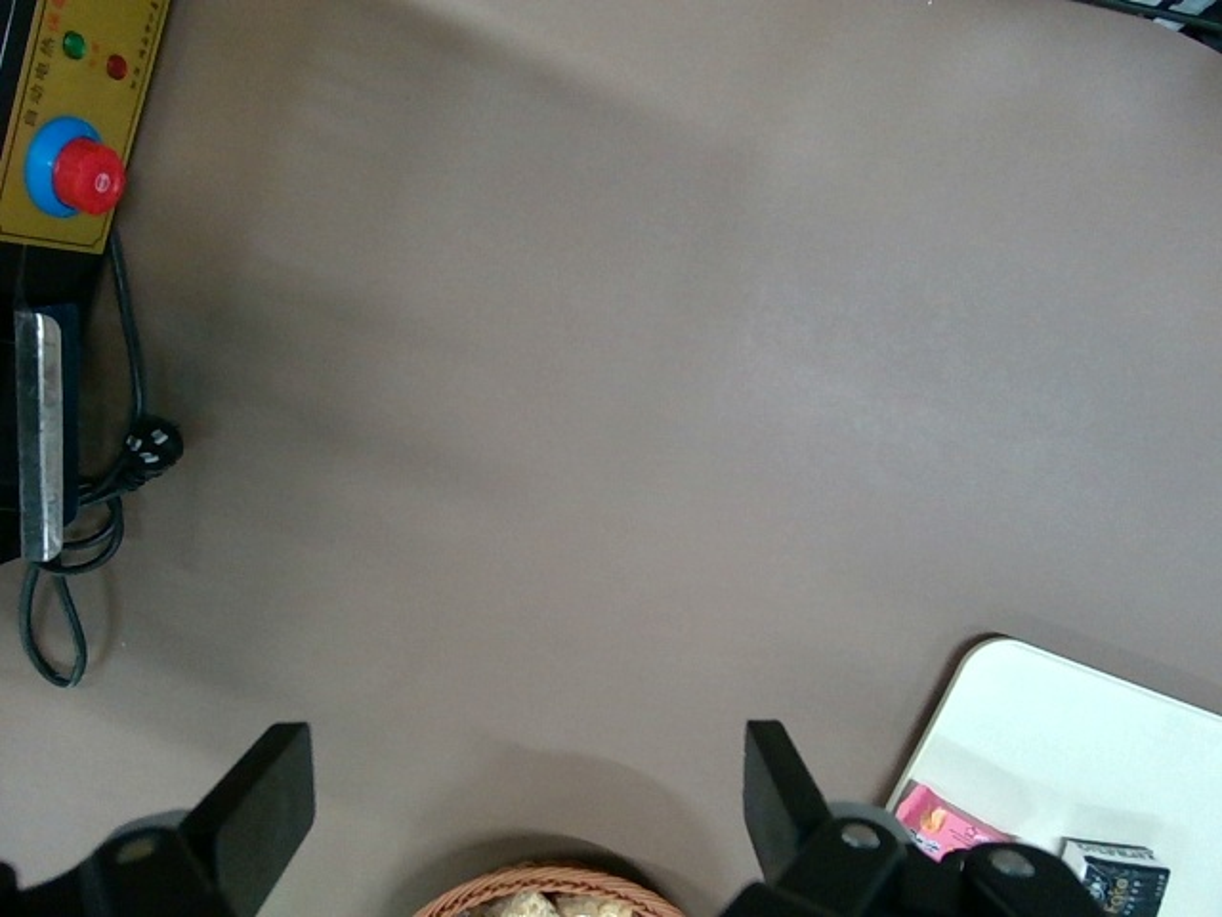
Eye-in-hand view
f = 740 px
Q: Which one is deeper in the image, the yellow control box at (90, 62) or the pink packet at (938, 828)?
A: the pink packet
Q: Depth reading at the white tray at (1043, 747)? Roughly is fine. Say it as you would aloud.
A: fifty-five centimetres
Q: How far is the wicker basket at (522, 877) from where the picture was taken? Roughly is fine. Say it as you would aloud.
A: fifty-four centimetres
